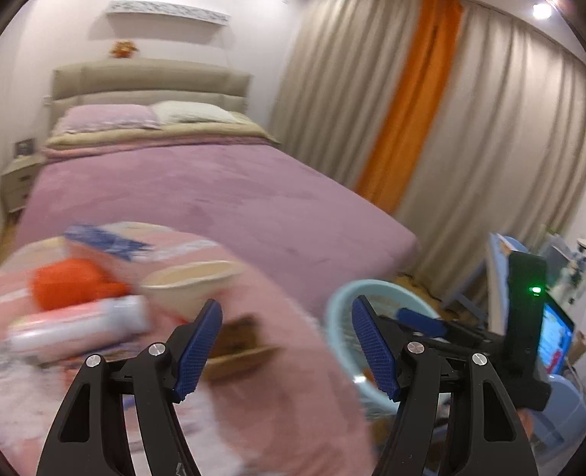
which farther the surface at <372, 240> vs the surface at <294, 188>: surface at <294, 188>
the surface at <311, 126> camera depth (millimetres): 2143
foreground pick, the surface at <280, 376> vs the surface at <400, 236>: surface at <280, 376>
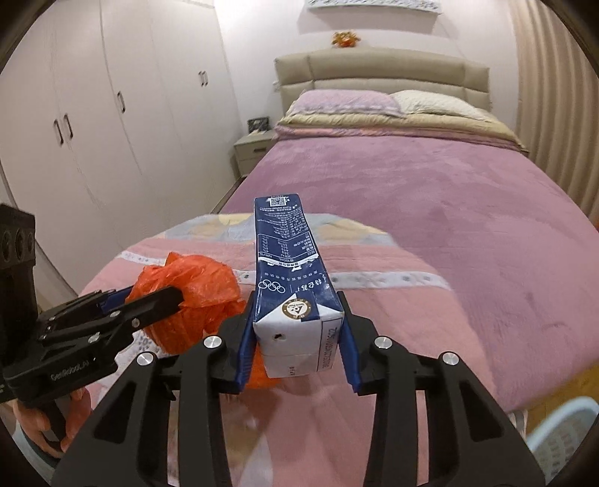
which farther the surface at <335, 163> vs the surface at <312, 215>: surface at <335, 163>
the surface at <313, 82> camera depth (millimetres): 1539
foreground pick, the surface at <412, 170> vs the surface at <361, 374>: surface at <361, 374>
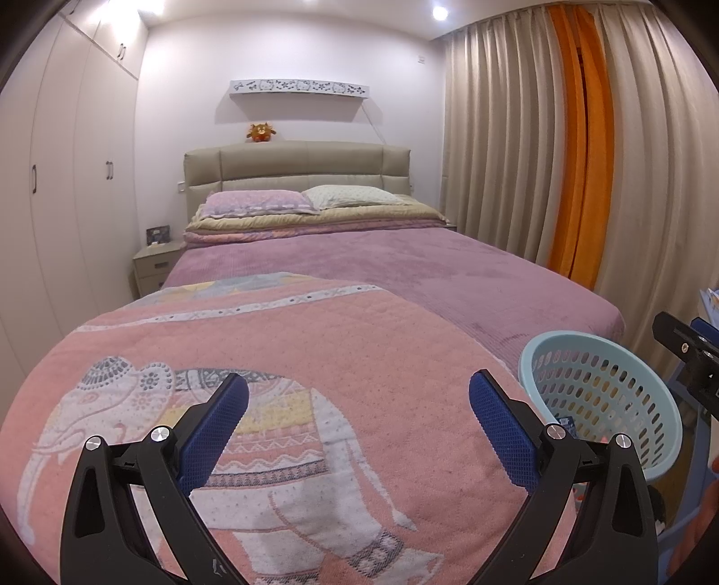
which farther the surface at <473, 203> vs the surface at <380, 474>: surface at <473, 203>
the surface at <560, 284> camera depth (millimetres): 1021
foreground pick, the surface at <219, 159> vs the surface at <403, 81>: surface at <219, 159>
